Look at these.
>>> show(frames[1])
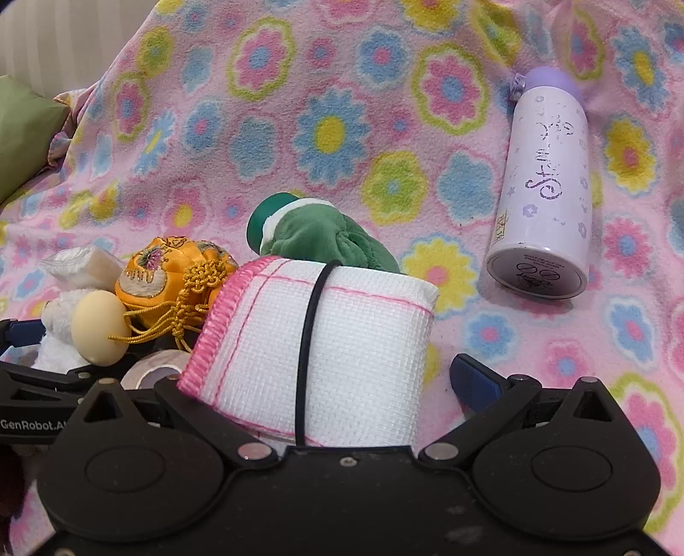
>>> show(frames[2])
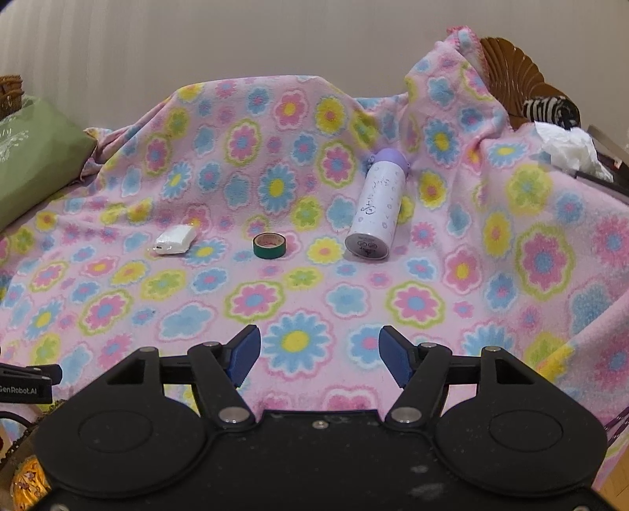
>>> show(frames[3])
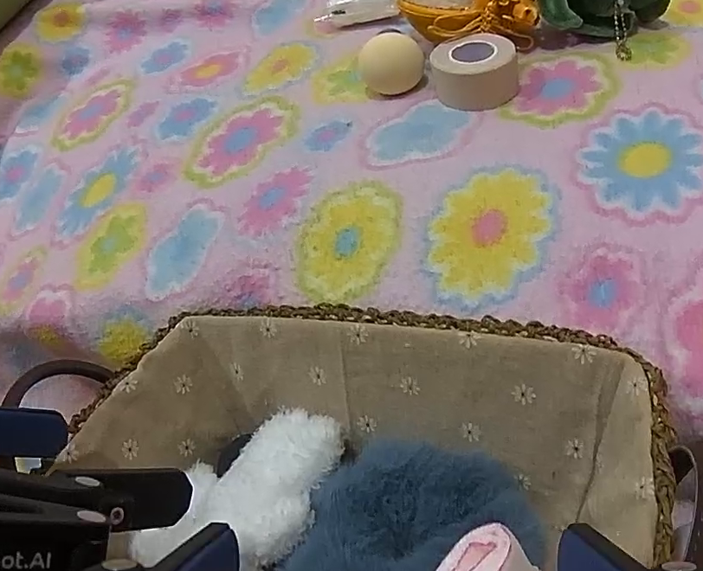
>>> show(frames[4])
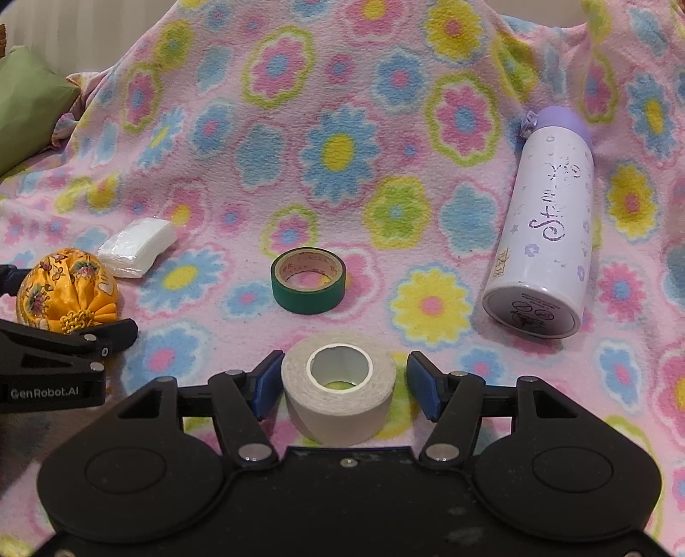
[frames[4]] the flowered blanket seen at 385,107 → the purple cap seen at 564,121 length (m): 0.146
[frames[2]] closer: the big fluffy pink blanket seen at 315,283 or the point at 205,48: big fluffy pink blanket seen at 315,283
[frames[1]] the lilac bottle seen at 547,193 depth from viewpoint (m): 0.144
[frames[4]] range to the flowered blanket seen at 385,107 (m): 0.220
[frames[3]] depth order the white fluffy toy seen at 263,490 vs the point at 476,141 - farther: point at 476,141
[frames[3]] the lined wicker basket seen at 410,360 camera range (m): 0.268
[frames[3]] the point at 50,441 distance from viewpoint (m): 0.230
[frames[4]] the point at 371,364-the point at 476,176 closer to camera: point at 371,364
